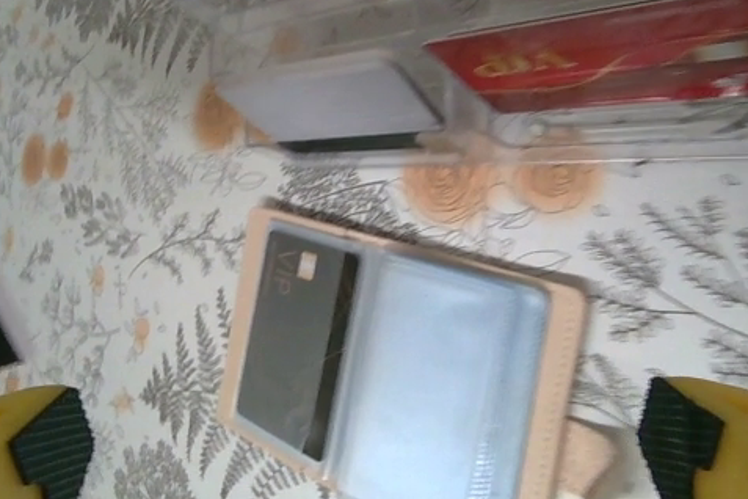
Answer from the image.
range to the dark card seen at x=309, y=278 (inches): 10
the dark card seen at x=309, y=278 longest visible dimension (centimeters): 9
